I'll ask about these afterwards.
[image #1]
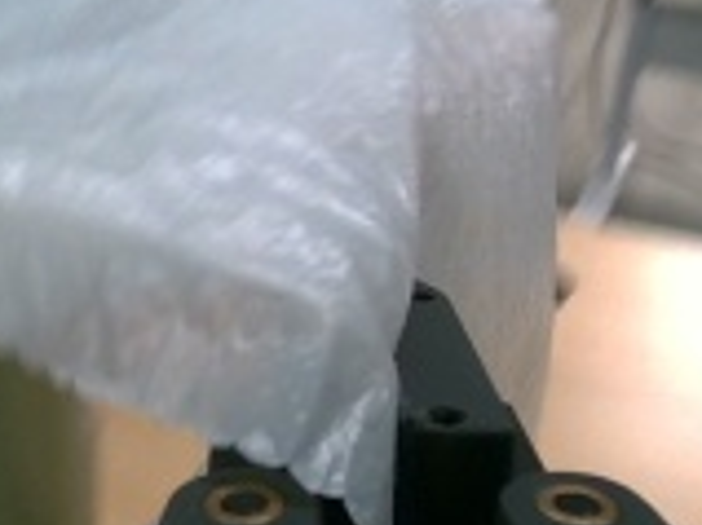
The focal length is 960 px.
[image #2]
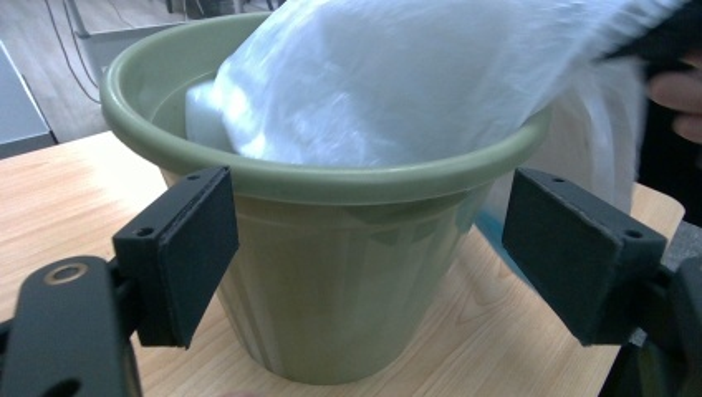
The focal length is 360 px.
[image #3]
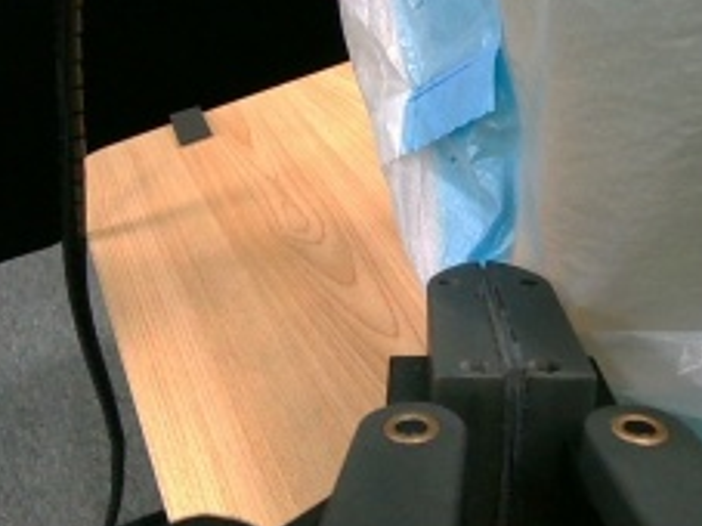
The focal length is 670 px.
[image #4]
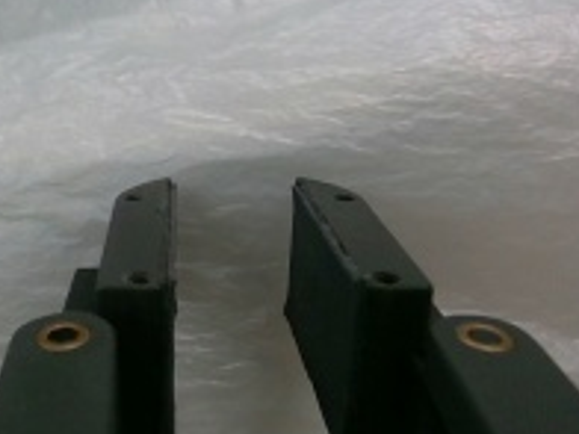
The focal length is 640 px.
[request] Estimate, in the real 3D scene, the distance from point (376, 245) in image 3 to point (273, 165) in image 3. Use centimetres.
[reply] 10.5
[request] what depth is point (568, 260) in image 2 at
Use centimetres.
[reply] 7.7
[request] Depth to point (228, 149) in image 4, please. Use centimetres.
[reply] 10.9
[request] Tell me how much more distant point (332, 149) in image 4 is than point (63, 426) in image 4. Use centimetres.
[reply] 5.7
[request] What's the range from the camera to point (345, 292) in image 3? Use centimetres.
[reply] 29.5
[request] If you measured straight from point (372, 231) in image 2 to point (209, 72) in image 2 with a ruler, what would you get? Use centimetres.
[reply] 17.8
